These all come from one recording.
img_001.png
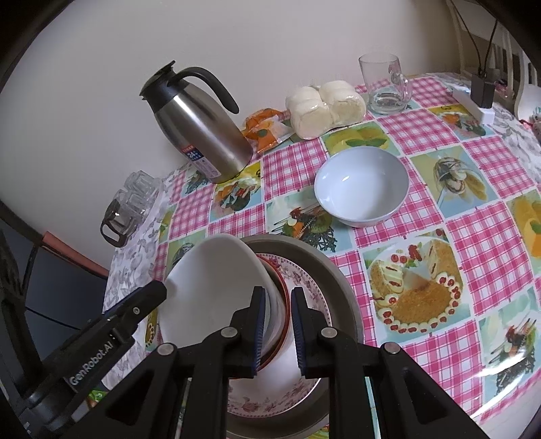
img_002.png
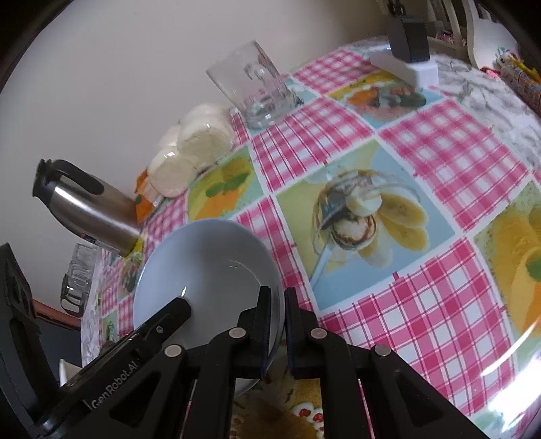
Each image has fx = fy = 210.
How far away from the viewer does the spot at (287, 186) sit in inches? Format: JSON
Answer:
{"result_in": 7.7}
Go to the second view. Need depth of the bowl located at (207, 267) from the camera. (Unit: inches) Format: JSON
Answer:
{"result_in": 6.1}
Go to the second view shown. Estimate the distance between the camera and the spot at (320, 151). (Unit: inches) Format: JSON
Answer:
{"result_in": 7.5}
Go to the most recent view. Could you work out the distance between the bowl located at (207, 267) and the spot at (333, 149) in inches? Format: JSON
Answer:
{"result_in": 6.3}
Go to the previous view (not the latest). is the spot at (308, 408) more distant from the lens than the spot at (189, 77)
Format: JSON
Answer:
{"result": false}
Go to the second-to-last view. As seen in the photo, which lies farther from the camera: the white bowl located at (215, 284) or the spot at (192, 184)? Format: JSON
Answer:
{"result": "spot at (192, 184)"}
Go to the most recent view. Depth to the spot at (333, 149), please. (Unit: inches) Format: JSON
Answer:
{"result_in": 7.3}
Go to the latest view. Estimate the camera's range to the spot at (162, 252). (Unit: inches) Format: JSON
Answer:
{"result_in": 5.7}
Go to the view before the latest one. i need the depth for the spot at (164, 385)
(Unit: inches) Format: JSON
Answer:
{"result_in": 1.9}
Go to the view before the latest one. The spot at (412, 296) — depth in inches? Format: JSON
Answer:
{"result_in": 7.3}
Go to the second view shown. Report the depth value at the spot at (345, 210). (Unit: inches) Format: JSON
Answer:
{"result_in": 6.2}
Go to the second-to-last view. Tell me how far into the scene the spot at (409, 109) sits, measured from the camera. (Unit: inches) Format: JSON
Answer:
{"result_in": 11.5}
